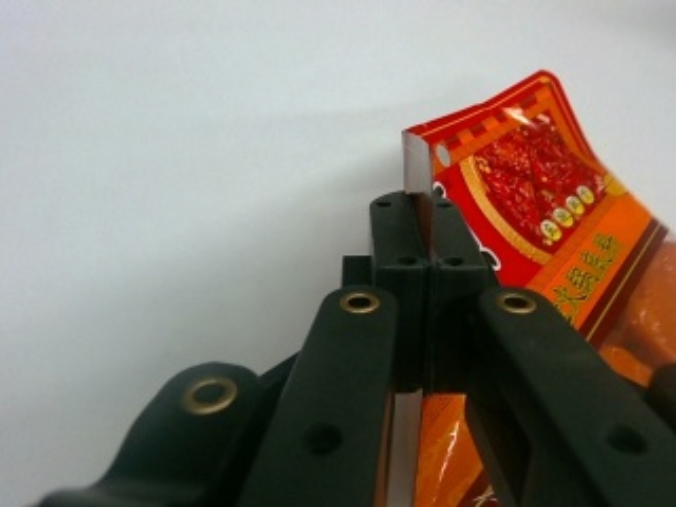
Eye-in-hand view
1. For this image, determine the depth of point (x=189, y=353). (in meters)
0.136 m.
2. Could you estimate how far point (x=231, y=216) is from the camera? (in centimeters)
16.7 cm.
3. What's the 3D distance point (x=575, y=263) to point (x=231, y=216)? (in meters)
0.121 m.
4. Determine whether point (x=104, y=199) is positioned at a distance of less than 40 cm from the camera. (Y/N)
Y.
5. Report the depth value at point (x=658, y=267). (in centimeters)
15.6 cm.
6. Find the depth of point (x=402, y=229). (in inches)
4.1 in.
